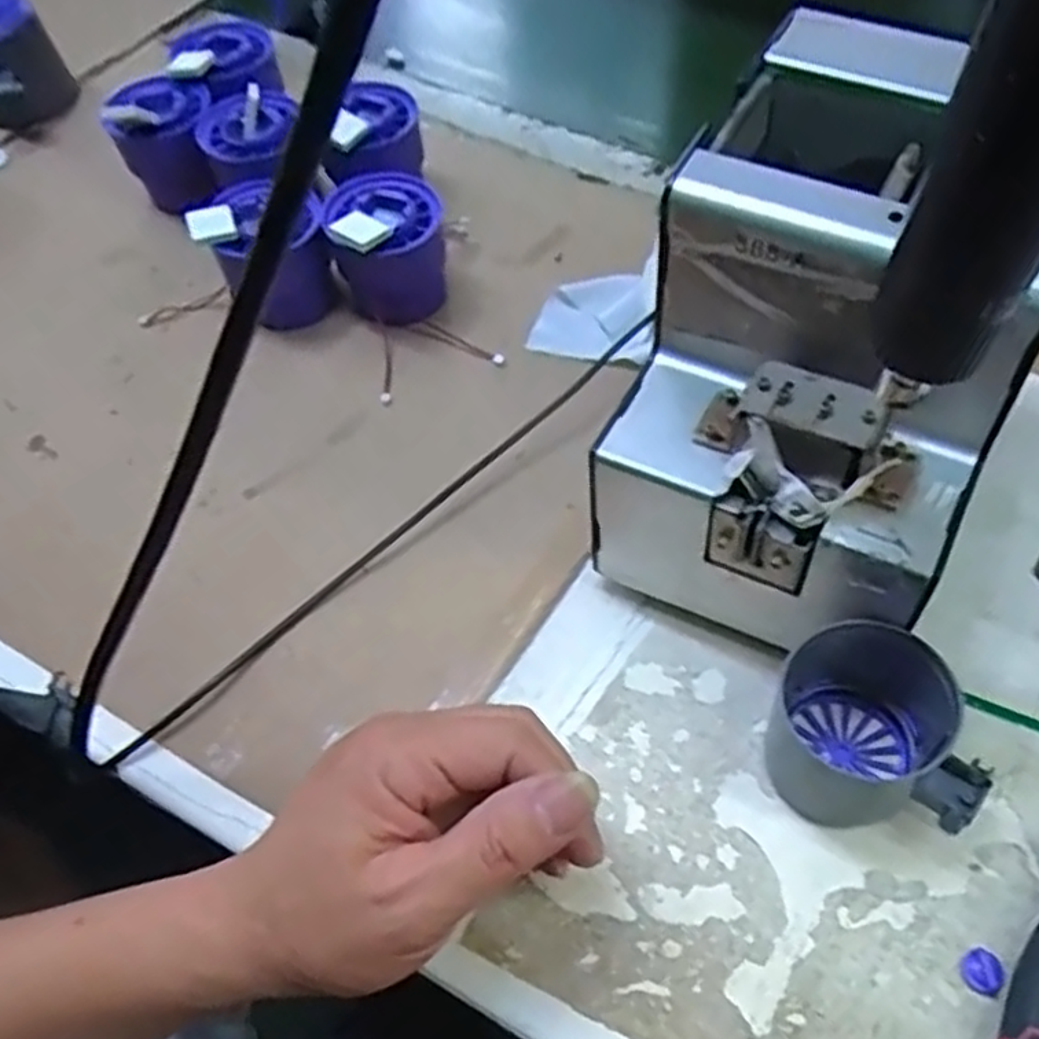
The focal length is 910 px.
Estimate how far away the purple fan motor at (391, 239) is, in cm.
44.7
